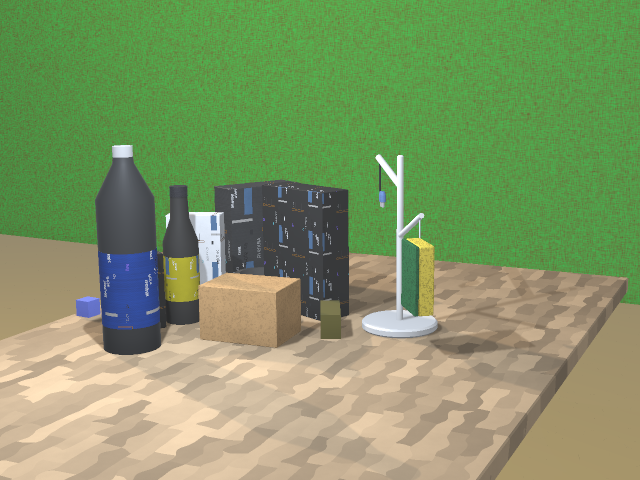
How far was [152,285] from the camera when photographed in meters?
1.377

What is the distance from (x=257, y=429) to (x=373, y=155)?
12.515 feet

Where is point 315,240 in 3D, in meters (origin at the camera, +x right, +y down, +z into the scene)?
(-0.008, 0.001, 1.523)

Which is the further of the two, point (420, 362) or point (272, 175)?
point (272, 175)

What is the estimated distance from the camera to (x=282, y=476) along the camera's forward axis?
96.1 cm

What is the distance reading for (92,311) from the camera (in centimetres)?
158.5

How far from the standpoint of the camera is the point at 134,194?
133.8 centimetres

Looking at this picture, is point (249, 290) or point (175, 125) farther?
point (175, 125)

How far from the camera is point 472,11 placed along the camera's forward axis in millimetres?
4432

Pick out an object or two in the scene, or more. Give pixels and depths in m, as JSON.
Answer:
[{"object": "bottle", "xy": [181, 262], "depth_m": 1.509}, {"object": "box", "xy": [308, 241], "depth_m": 1.537}]

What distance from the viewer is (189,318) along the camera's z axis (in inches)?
60.26

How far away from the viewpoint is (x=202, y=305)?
56.40 inches

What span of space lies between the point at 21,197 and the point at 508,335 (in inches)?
207.21

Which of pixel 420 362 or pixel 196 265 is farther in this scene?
pixel 196 265

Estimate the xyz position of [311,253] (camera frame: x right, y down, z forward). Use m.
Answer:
(-0.014, 0.023, 1.535)

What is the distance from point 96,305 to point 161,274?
173mm

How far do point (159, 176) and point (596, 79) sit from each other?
2649mm

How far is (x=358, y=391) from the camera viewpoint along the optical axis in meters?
1.208
